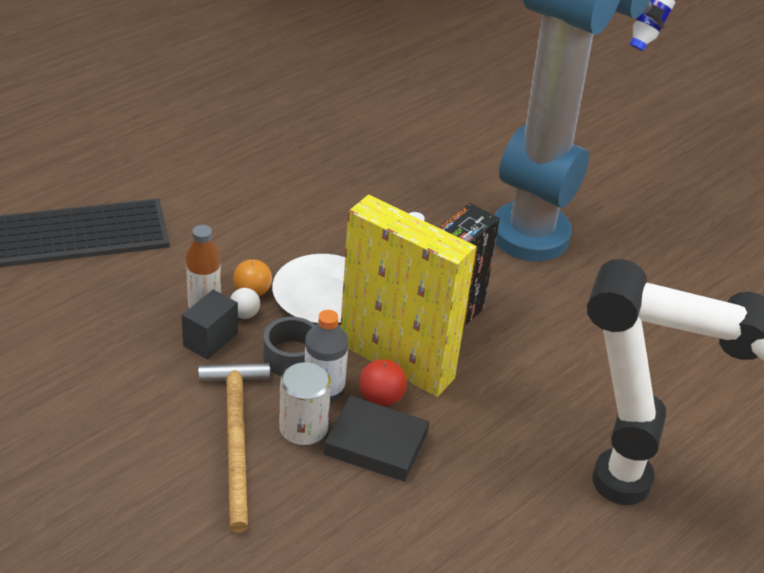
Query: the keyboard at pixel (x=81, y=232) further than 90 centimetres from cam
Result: Yes
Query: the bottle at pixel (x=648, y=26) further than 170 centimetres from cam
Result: Yes
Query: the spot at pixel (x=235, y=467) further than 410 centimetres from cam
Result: No
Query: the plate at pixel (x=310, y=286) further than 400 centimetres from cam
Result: No
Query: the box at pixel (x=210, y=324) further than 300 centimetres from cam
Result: No
